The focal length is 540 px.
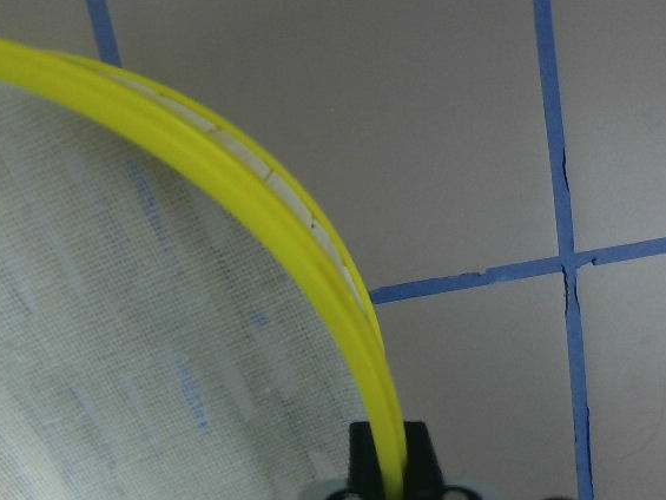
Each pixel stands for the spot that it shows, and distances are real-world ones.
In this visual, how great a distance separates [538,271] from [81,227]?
0.254 meters

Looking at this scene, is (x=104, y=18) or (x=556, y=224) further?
(x=556, y=224)

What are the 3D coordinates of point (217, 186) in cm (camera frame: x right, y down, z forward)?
(-2.2, -1.2, 10.7)

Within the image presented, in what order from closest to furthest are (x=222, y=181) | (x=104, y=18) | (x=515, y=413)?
(x=222, y=181), (x=104, y=18), (x=515, y=413)

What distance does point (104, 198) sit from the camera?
0.556 ft

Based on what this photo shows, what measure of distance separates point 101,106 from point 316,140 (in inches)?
8.01

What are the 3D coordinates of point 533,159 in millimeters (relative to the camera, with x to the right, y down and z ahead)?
(116, -52, 312)

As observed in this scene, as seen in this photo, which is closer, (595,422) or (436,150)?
(436,150)

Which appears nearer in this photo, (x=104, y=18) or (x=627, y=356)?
(x=104, y=18)

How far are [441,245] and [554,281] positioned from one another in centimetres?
7.4

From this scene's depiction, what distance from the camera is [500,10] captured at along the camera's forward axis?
11.61 inches

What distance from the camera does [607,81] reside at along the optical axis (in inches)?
11.99

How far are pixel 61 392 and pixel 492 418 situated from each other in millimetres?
254

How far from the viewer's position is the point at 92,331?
18.4cm

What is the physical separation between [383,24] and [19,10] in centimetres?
18.9

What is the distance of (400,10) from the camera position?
29.3 cm

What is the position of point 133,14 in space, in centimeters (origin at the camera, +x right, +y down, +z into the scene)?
(-10.4, -12.3, 28.8)

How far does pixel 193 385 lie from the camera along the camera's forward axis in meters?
0.189

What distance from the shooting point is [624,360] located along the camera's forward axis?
339 millimetres

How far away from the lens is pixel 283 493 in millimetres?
193

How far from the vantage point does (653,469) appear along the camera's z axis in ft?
1.168

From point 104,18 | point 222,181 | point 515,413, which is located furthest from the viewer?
point 515,413

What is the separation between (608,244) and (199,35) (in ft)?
0.864
